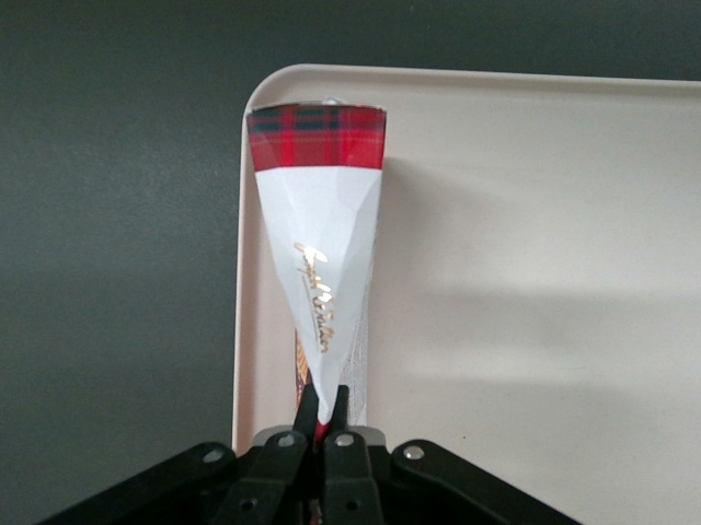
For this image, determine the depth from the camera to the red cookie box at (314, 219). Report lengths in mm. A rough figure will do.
Estimated at 127 millimetres.
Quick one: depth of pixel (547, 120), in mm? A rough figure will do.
It's 235 millimetres away.
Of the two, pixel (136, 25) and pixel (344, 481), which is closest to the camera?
Pixel (344, 481) is closest.
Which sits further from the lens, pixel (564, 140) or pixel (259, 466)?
It would be pixel (564, 140).
